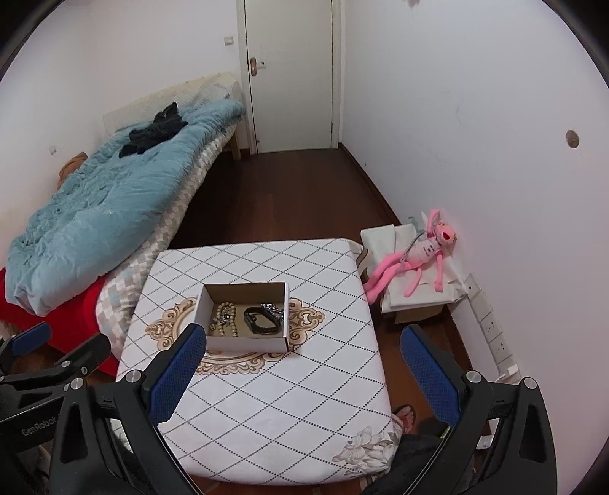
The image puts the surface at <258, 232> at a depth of one hundred thirty-eight centimetres.
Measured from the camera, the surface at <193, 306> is fifty centimetres away.
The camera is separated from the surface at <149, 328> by forty-five centimetres.
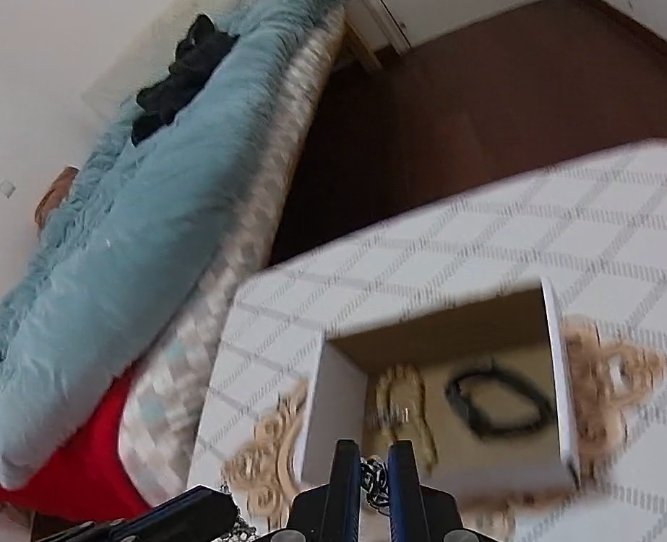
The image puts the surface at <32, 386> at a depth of forty-nine centimetres.
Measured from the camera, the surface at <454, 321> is thirty-one centimetres away.
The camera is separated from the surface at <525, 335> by thirty centimetres.
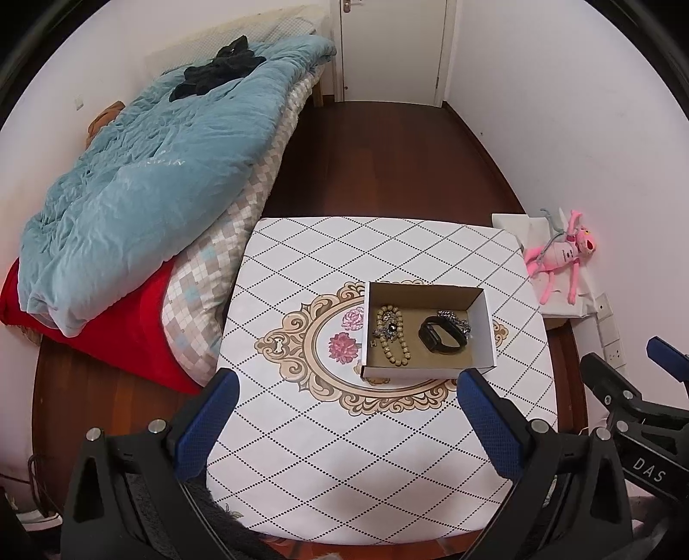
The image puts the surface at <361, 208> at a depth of one hundred sixteen centimetres.
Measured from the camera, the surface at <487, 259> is forty-six centimetres away.
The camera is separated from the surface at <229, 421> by thirty-three centimetres.
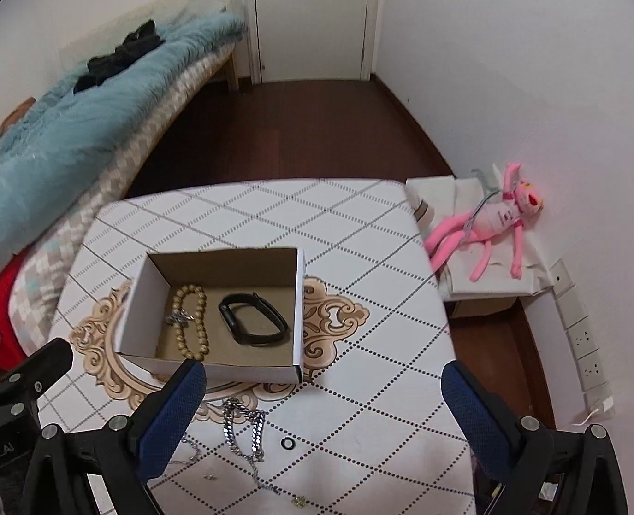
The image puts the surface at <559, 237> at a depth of fifty-four centimetres.
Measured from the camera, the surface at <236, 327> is twenty-seven centimetres away.
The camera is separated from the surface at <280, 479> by twenty-one centimetres.
